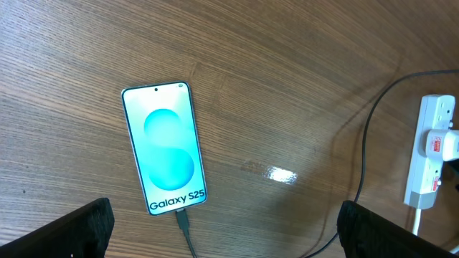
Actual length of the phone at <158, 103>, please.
approximately 14 cm
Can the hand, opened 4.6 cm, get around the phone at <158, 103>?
no
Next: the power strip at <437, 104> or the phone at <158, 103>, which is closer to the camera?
the phone
